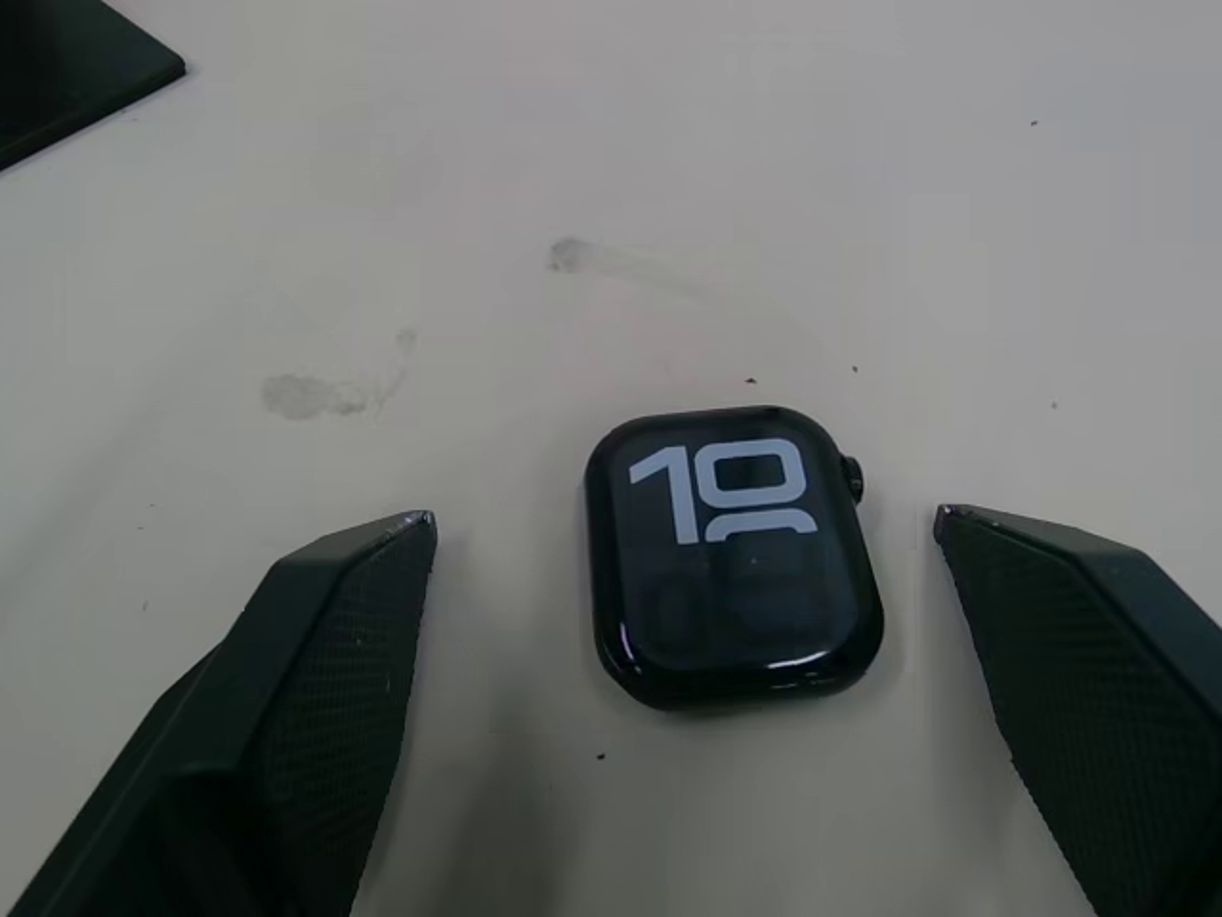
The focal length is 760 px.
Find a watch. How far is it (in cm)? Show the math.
Position in the image: (736, 554)
Endpoints: (715, 409), (747, 699)
Span in pixels = √((747 - 715)² + (699 - 409)²) = 292 px
True span ≈ 3.9 cm
Distance from the camera = focal length · true span / span in pixels = 760 · 3.9 / 292 = 10.2 cm
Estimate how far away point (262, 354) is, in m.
0.126
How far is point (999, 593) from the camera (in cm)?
8.7
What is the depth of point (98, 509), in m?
0.111
